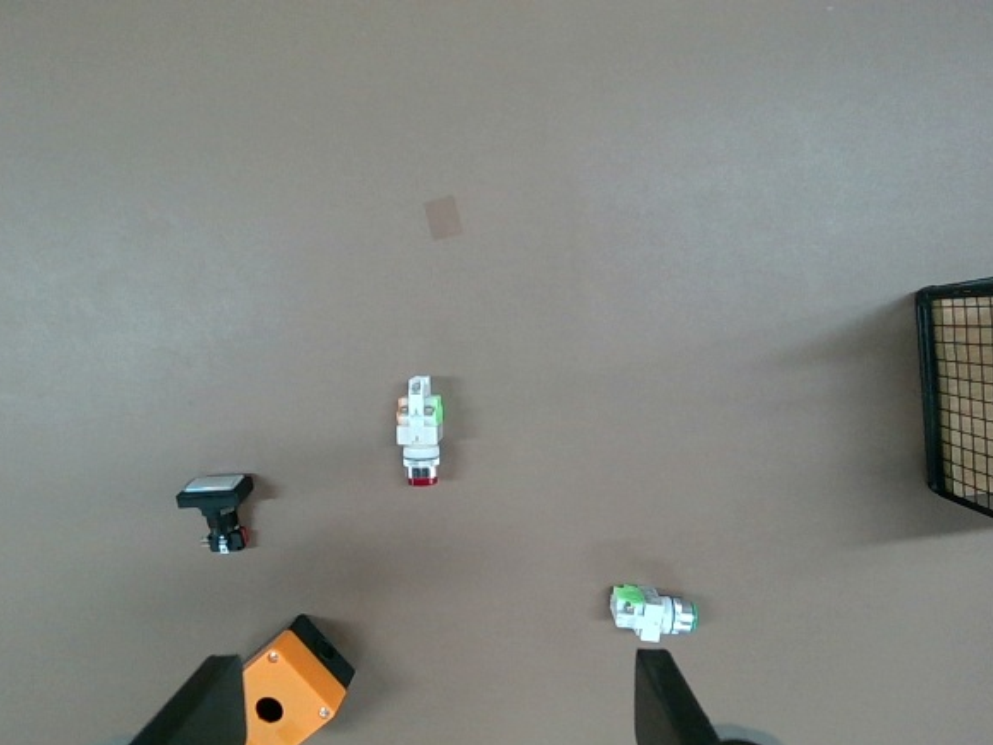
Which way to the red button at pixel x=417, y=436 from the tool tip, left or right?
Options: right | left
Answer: left
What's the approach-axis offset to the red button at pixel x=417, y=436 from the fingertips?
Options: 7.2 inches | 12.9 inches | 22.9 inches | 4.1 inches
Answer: 12.9 inches
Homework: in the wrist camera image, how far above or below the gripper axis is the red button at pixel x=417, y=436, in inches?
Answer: Up: 0.8 inches
